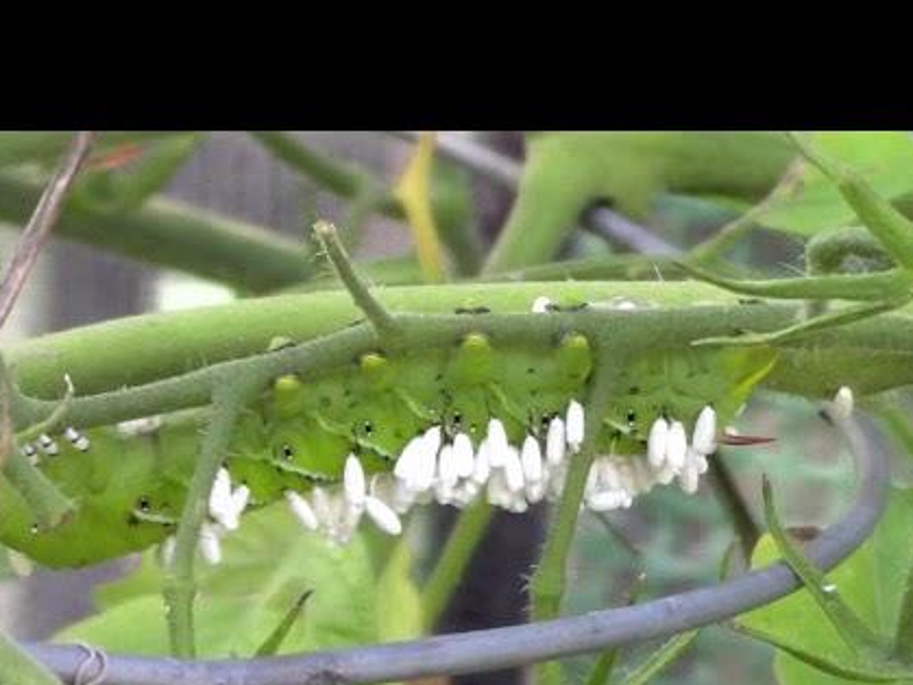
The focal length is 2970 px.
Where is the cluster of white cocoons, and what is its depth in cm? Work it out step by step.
Pixel: (506, 472)
Endpoints: (288, 502), (715, 446)
Size in pixels = √((715 - 288)² + (502 - 446)²) = 431 px
Physical size ≈ 3.5 cm
Depth = focal length · physical size / size in pixels = 2970 · 3.5 / 431 = 24.1 cm
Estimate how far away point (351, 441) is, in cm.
24.2
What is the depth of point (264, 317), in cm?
23.8
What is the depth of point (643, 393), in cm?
24.2
